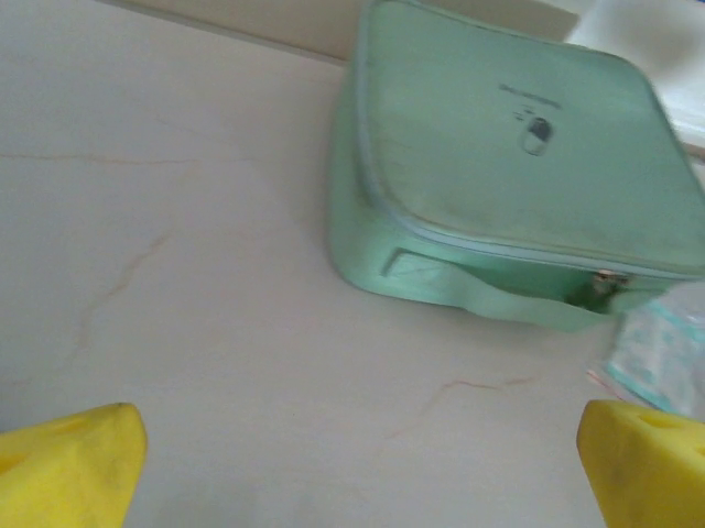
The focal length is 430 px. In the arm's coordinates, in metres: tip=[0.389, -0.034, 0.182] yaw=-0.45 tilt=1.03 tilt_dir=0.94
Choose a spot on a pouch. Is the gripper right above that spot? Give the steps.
Pouch: at (518, 165)
Spot straight below the gripper: (275, 487)
Offset right in the image ≈ 0.128 m
Offset up in the image ≈ 0.176 m
Image right, in the arm's axes = (cos(yaw), sin(yaw)) = (cos(-0.45), sin(-0.45)) = (0.900, -0.435)
Image up, in the arm's axes = (-sin(yaw), cos(yaw)) = (0.435, 0.900)
Move = offset right · image right + offset up · image up = 0.128 · (0.900, -0.435) + 0.176 · (0.435, 0.900) = (0.192, 0.103) m
New position = tip + move = (0.389, -0.034) + (0.192, 0.103) = (0.581, 0.069) m
Length of the move = √(0.192² + 0.103²) = 0.218 m
Lined up (within 0.02 m)? 0.218 ≥ 0.02, so no
